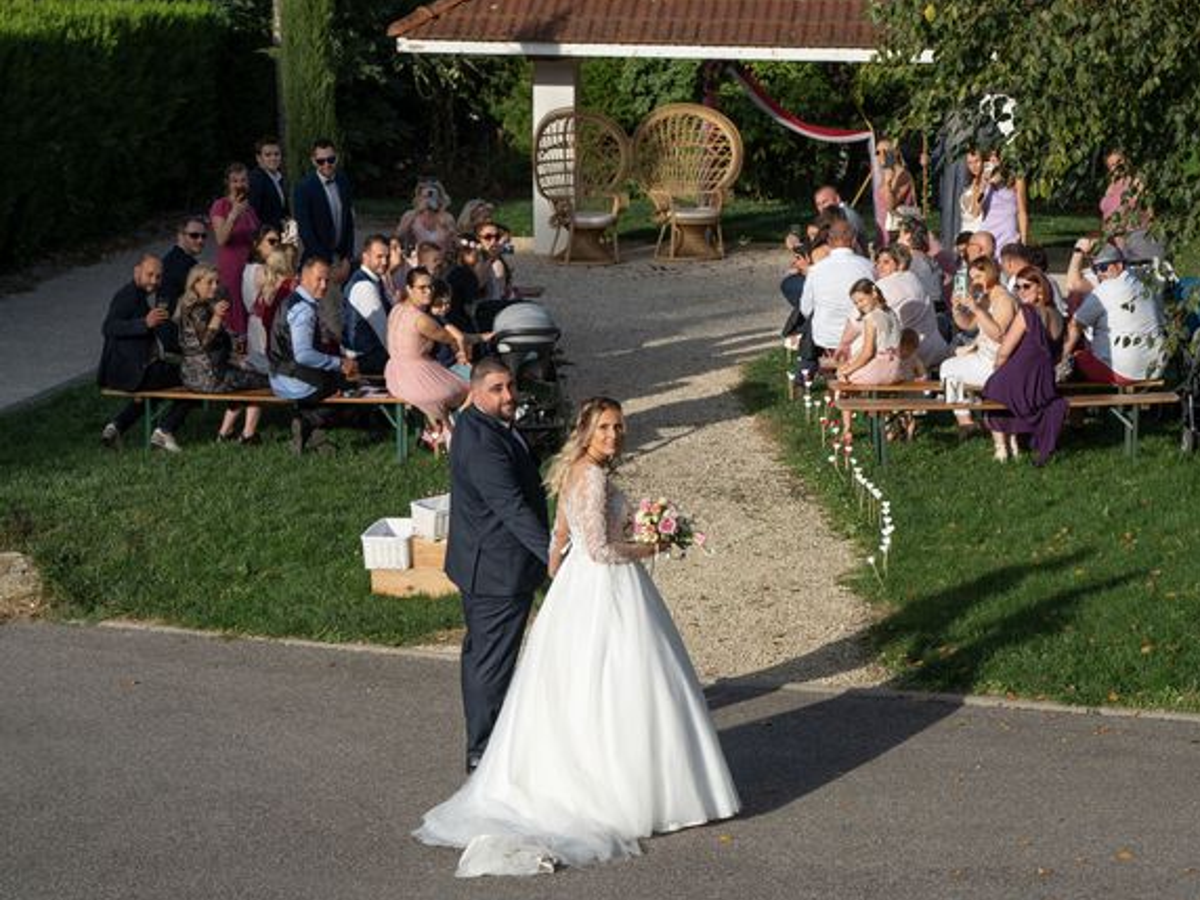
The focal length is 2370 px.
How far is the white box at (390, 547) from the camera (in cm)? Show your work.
Edge pixels: (386, 517), (386, 570)
Physical span: about 28.8 cm
Span in the image = 570 - 517 = 53 px
Distance from the camera = focal length * physical span / span in the image = 2370 * 28.8 / 53 = 1287.8 cm
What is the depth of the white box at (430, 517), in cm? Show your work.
Edge pixels: (432, 495), (432, 541)
Physical span: about 24.7 cm
Span in the image = 541 - 495 = 46 px
Distance from the camera = focal length * physical span / span in the image = 2370 * 24.7 / 46 = 1272.6 cm
